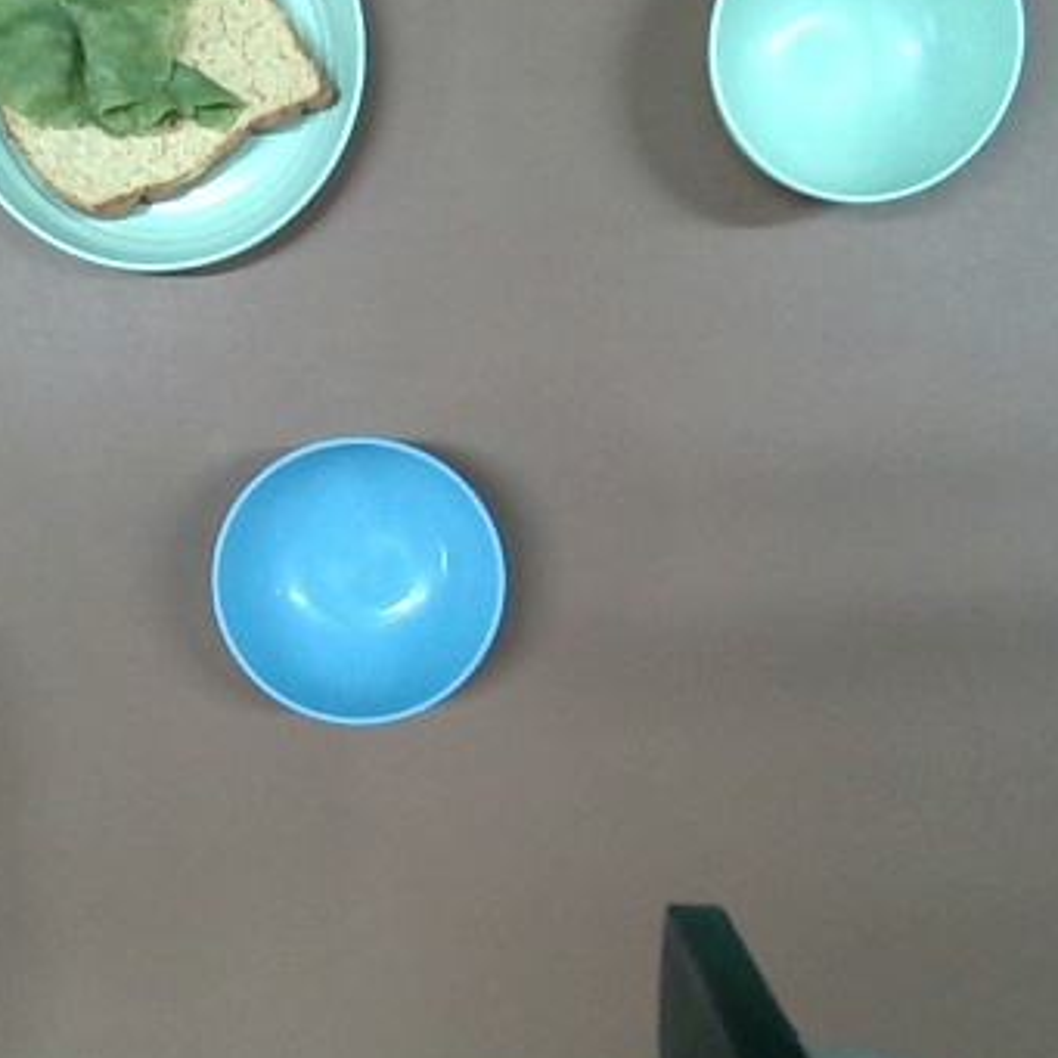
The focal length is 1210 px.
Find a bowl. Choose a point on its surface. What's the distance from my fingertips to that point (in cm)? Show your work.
Where the fingertips would meet: at (309, 970), depth: about 16.4 cm
Bowl: at (867, 13), depth: about 55.7 cm
Forward = object depth - fingertip depth = 55.7 - 16.4 = 39.3 cm
Right of the fingertips: about 23.5 cm
Down from the fingertips: about -29.6 cm
Total distance = sqrt(forward^2 + right^2 + down^2) = sqrt(39.3^2 + 23.5^2 + (-29.6)^2) = 54.5 cm
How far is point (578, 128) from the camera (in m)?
0.581
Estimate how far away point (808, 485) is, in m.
0.598
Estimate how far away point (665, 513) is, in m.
0.603
